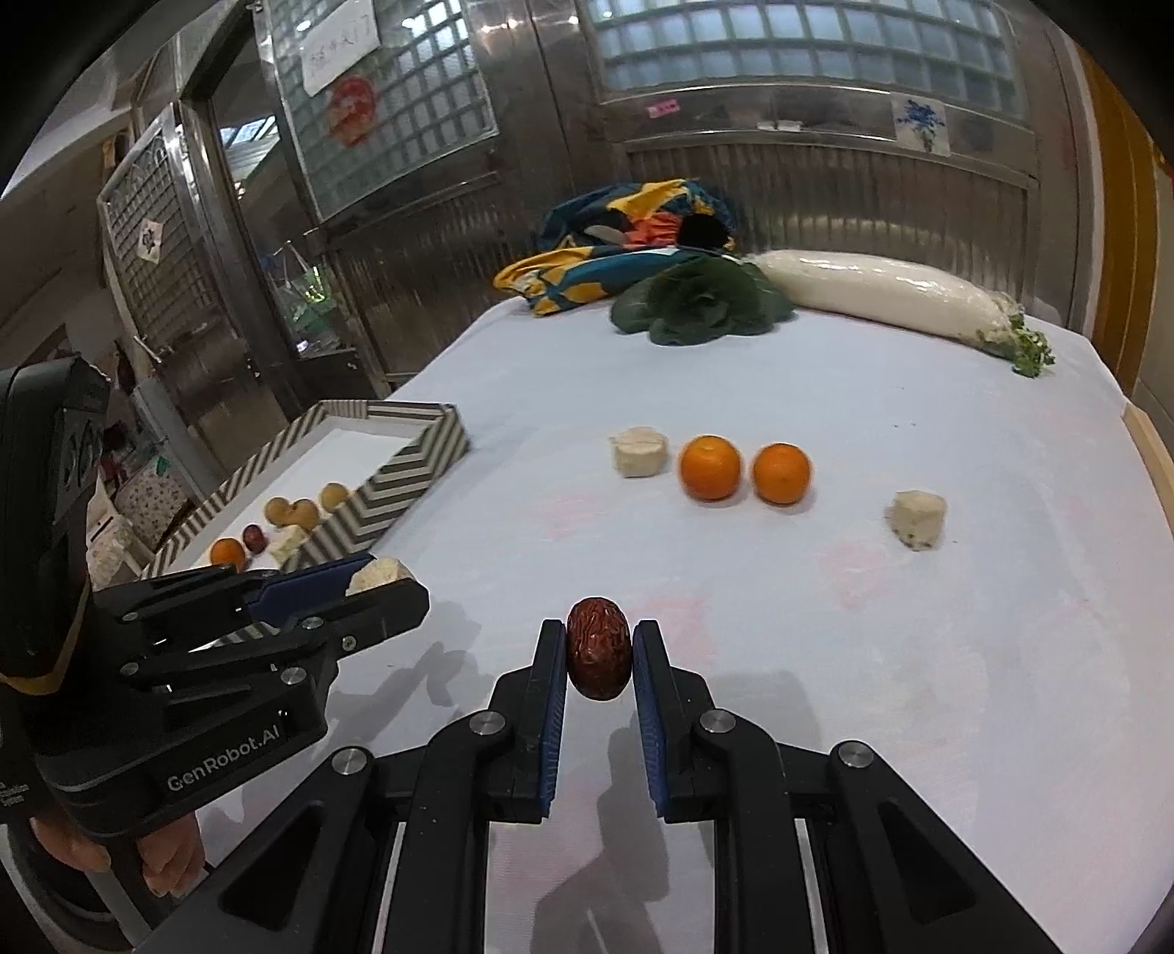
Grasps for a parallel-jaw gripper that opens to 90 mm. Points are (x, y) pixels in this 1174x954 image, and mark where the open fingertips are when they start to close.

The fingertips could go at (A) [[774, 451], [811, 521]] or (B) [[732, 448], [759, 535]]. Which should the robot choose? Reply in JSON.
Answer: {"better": "A", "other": "slips"}

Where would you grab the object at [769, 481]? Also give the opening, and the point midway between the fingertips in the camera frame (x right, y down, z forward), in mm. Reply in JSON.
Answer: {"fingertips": [[765, 531], [820, 458]], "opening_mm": 67, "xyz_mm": [105, -15, 215]}

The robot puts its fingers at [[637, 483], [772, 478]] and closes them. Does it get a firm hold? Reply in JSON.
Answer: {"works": false, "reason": "blocked"}

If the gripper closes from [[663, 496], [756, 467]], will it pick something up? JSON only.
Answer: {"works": false, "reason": "blocked"}

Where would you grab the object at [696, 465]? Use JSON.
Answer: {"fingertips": [[668, 453], [760, 515]]}

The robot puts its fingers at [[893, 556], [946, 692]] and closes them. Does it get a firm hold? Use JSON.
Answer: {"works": false, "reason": "misses"}

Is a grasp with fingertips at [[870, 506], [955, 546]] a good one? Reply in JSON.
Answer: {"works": true}

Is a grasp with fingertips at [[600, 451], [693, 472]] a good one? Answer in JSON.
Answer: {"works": false, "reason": "blocked"}

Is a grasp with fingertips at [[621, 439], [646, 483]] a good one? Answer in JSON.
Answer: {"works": true}

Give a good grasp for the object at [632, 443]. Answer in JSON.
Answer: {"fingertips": [[605, 487], [672, 431]]}

